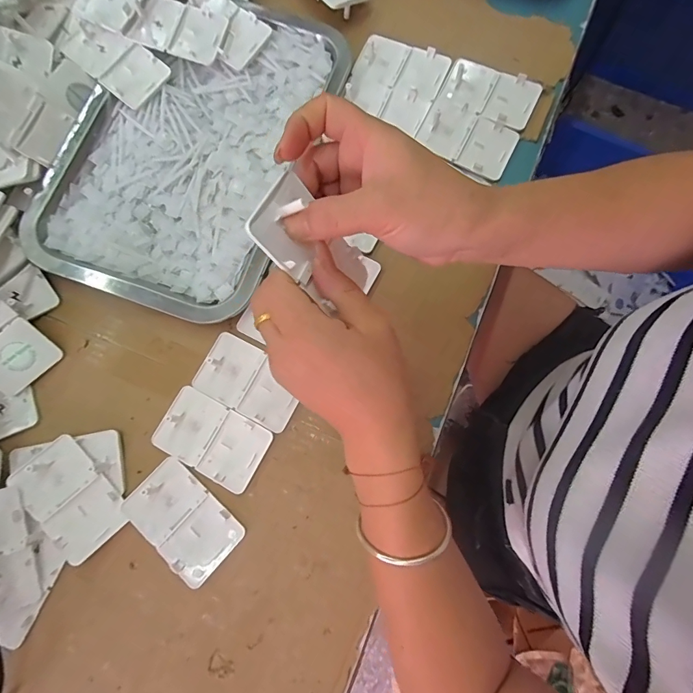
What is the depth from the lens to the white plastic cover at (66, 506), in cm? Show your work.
Edges: (32, 446), (107, 540)
Actual size parallel to the image plane ~ 9.2 cm
Size in the image = sqrt((107 - 32)**2 + (540 - 446)**2) = 120 px
Focal length ~ 390 px
Depth = focal length * actual size / size in the image = 390 * 9.2 / 120 = 29.9 cm
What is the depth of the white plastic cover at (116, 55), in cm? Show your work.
Edges: (66, 21), (155, 92)
Actual size parallel to the image plane ~ 10.4 cm
Size in the image = sqrt((155 - 66)**2 + (92 - 21)**2) = 114 px
Depth = focal length * actual size / size in the image = 390 * 10.4 / 114 = 35.6 cm
